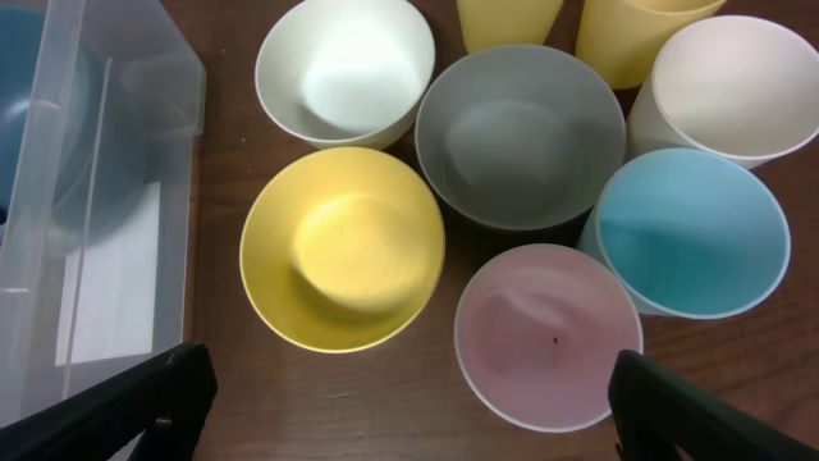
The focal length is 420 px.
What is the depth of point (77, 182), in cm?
18.4
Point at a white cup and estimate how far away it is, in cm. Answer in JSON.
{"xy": [346, 62], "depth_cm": 31.6}
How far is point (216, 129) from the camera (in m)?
0.32
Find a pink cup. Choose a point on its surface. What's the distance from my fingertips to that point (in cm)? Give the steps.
Where the fingertips would meet: at (404, 381), depth ≈ 9.5 cm
Pink cup: at (547, 320), depth ≈ 24.8 cm
Forward = object depth − fingertip depth = 24.8 − 9.5 = 15.3 cm
Right of the fingertips ≈ 8.5 cm
Down from the fingertips ≈ 2.0 cm
Total distance = √(forward² + right² + down²) = √(15.3² + 8.5² + 2.0²) = 17.6 cm
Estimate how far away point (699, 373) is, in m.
0.23
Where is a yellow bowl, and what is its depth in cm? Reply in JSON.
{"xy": [342, 249], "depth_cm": 27.8}
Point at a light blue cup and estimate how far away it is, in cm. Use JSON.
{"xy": [686, 232], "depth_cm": 23.0}
